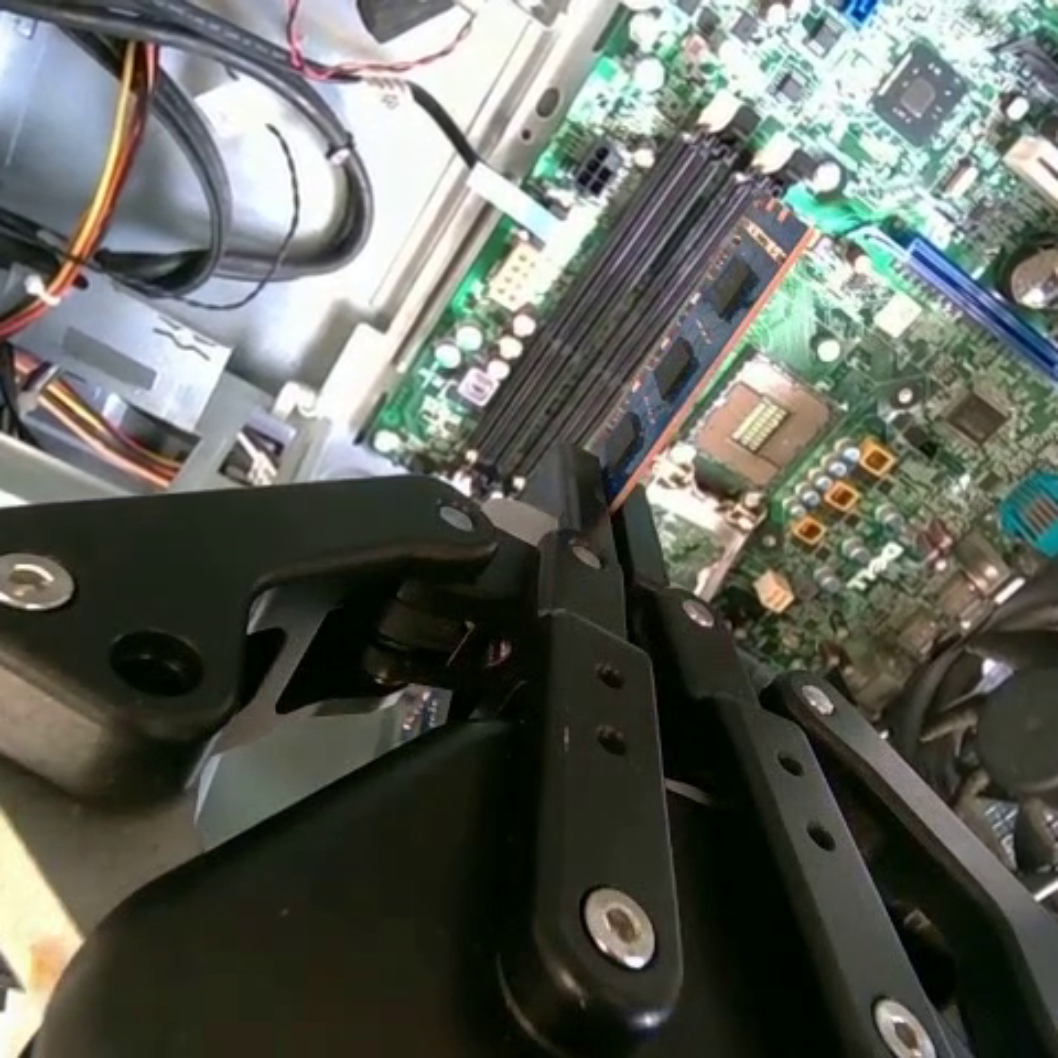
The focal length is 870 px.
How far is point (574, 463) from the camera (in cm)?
15.0
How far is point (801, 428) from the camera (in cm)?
32.1
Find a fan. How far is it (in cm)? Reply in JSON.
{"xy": [1056, 710], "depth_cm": 27.3}
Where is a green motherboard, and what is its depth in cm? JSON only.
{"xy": [880, 457], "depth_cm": 32.7}
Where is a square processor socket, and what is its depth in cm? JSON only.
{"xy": [768, 417], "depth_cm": 32.0}
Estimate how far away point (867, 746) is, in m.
0.112
